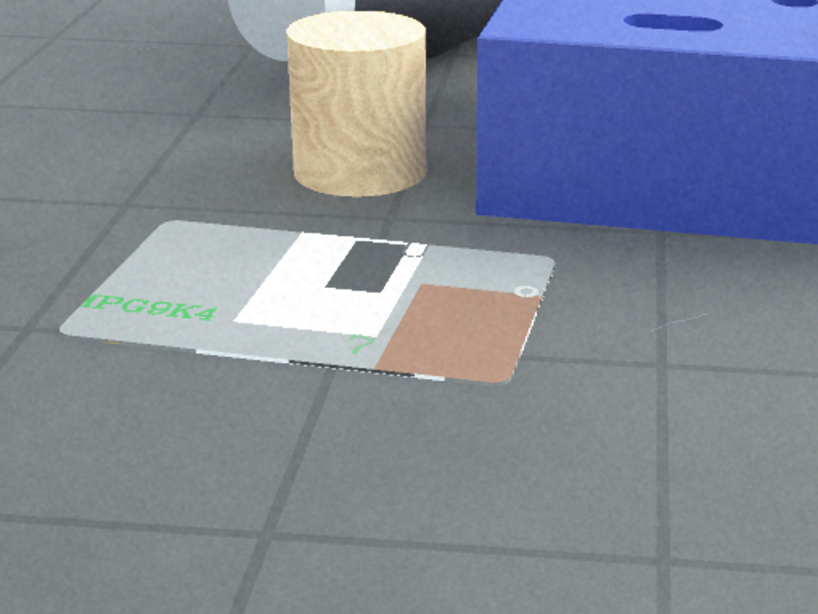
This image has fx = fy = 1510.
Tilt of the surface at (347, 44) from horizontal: 1 deg
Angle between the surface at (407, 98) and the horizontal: 90 deg
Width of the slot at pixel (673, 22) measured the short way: 1.1 cm
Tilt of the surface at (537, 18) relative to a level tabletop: 0 deg
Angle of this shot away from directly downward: 63 deg
